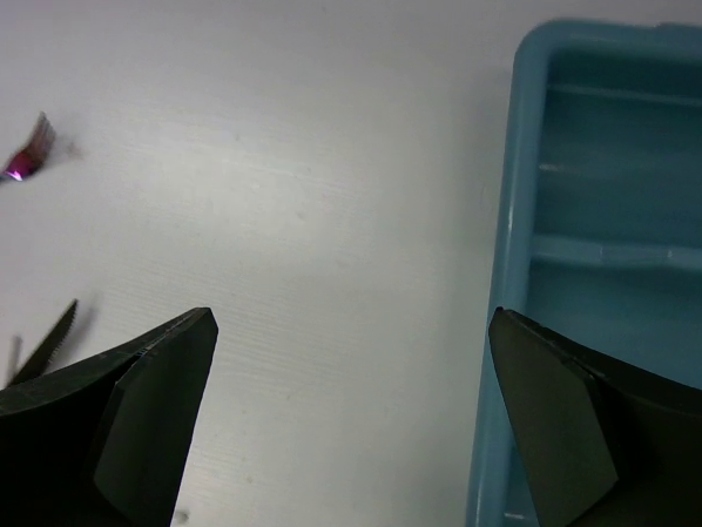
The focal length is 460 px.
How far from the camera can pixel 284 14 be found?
15.12 inches

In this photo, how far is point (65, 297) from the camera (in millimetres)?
372

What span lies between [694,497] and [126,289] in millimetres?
382

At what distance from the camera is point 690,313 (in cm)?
33.1

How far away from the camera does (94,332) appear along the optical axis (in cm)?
36.8

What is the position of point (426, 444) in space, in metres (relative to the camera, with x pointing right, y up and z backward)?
(0.056, -0.134, -0.345)

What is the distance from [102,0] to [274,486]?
0.432 meters

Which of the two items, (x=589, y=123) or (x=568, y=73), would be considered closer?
(x=568, y=73)

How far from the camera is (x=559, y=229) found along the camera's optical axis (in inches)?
13.57

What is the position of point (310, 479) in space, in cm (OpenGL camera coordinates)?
(-3.0, -16.2, -34.8)

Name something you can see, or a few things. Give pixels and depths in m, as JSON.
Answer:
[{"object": "tray", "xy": [506, 209], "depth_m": 0.269}]

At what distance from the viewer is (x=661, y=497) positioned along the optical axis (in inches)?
2.65

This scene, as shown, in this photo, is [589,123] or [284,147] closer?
[589,123]

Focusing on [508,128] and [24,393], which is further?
[508,128]

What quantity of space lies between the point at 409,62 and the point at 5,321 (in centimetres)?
39.1

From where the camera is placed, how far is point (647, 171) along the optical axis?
1.121 ft

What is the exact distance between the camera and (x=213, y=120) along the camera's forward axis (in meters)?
0.379

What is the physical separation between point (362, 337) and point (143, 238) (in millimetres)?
193
